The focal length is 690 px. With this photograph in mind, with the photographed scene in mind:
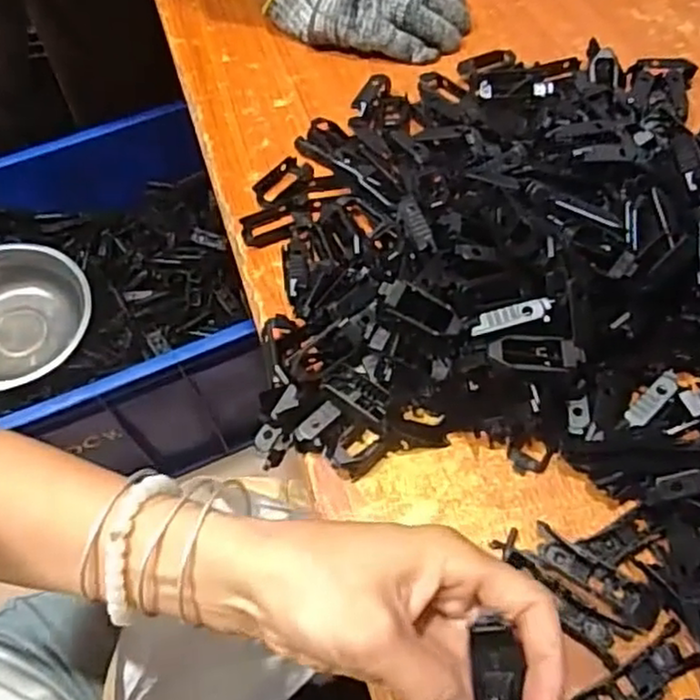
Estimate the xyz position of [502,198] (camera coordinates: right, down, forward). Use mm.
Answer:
(94, -94, 420)

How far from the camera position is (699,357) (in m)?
0.407

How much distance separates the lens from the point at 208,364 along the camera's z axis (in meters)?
0.803

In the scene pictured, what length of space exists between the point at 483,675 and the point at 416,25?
19.60 inches

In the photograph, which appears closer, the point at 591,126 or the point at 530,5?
the point at 591,126

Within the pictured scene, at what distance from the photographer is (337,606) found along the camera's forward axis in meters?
0.235

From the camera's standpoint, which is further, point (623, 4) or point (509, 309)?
point (623, 4)

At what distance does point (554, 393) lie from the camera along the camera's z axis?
0.395m

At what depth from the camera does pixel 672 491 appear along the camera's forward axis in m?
0.344

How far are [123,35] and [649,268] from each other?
83.0 cm

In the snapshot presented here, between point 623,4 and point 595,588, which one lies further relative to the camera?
point 623,4

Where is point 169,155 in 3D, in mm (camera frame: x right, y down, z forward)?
(-279, -303, 1047)

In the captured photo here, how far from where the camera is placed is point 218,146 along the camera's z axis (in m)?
0.539

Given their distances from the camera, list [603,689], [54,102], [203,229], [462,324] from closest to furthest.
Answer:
[603,689], [462,324], [203,229], [54,102]

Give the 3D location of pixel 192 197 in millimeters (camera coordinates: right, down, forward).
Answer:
(-244, -237, 1053)

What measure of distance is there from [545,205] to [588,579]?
8.39 inches

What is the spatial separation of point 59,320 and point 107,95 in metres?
0.350

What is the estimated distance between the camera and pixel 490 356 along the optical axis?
0.372 metres

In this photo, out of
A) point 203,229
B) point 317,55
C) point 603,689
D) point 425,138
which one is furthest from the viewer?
point 203,229

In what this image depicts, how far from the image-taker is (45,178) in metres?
1.012

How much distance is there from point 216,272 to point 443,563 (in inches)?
30.11

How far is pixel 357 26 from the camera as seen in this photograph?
0.558 meters

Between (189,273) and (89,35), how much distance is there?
14.00 inches
